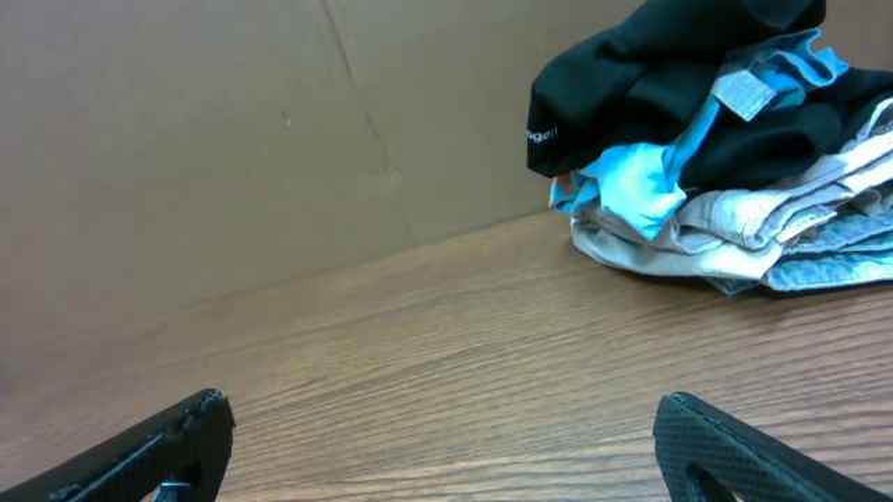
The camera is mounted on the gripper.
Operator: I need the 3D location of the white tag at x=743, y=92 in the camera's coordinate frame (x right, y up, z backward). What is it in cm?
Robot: [23.4, 12.2, -34.8]
